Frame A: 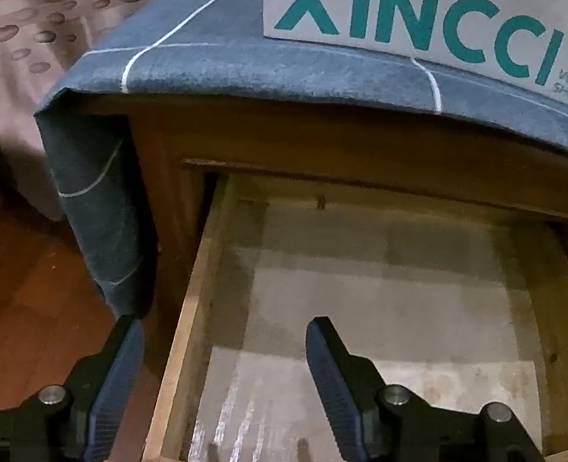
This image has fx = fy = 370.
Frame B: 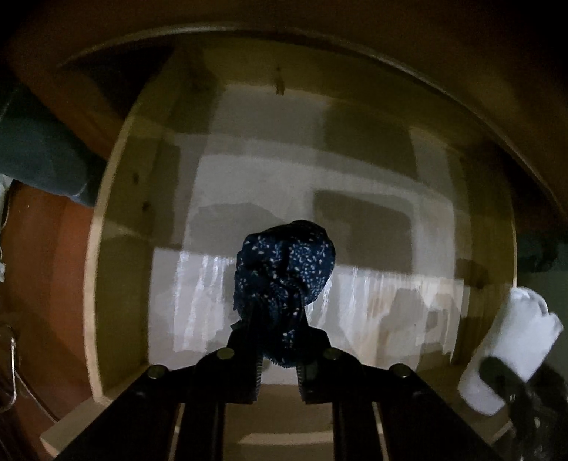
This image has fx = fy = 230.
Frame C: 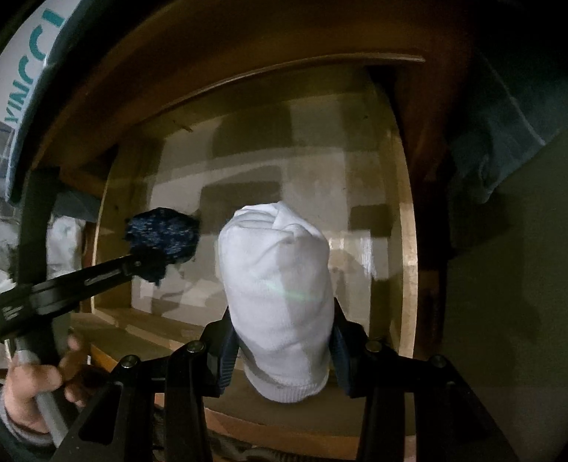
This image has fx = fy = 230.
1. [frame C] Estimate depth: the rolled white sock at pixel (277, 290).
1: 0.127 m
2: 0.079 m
2
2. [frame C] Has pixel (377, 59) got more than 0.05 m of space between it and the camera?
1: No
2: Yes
2
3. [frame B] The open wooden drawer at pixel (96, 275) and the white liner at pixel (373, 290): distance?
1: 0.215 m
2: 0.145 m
1
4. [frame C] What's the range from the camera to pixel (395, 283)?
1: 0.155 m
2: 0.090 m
1
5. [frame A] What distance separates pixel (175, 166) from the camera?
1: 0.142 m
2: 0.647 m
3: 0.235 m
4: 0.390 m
3
